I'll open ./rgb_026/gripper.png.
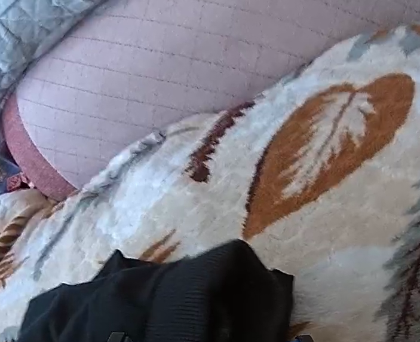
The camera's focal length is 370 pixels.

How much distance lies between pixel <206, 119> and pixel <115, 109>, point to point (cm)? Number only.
12.4
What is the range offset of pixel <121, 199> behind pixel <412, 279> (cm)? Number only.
22.3
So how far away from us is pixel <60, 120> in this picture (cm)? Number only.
46.9
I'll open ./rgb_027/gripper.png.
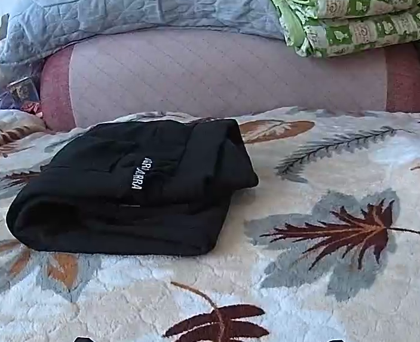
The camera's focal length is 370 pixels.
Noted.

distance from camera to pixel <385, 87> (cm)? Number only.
64.5
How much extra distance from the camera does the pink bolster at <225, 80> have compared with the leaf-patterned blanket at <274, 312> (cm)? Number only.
46.6
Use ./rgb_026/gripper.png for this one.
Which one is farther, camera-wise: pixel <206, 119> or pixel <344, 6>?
pixel <206, 119>
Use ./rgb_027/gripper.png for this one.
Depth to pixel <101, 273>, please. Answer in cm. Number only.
25.5
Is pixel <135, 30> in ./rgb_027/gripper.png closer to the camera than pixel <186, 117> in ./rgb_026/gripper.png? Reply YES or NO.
NO
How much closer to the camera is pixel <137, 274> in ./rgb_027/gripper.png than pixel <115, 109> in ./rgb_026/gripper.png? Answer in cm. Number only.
19.7
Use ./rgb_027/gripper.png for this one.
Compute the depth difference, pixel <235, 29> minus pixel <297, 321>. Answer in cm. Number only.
46.4
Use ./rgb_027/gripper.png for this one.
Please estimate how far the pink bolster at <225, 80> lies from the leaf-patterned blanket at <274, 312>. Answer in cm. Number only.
53.0
